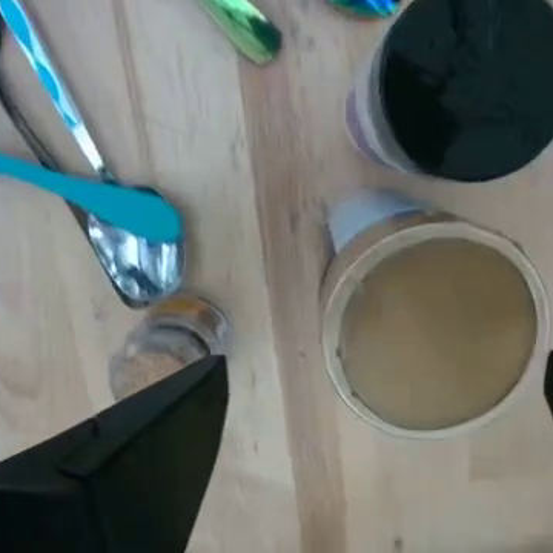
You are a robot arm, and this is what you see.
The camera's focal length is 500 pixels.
The black-lidded jar @ <472, 85> gets reached by a sideways scan starting at the image centre if the scan goes which way, left or right?
Options: left | right
right

If this photo were flipped vertically, which side would the black-lidded jar @ <472, 85> be on, left or right?
Options: left | right
right

If the photo were rotated 180 degrees, would the tan-lidded jar @ <433, 323> be to the right or left of the small spice jar @ <165, 346>?
Options: right | left
left

If a strip of tape covers one side edge of the picture far enough to hide the tan-lidded jar @ <433, 323> but not the small spice jar @ <165, 346>, which edge is it on: right or left?
Options: left | right
right

If a point cloud filter discards everything beyond a cutoff distance, which of the black-lidded jar @ <472, 85> or the small spice jar @ <165, 346> could survive while the other is cut?
Options: the black-lidded jar | the small spice jar
the black-lidded jar

With y measured upward from the image's bottom edge, which of the small spice jar @ <165, 346> or the black-lidded jar @ <472, 85> comes first when sorting by y ascending?
Options: the black-lidded jar | the small spice jar
the small spice jar

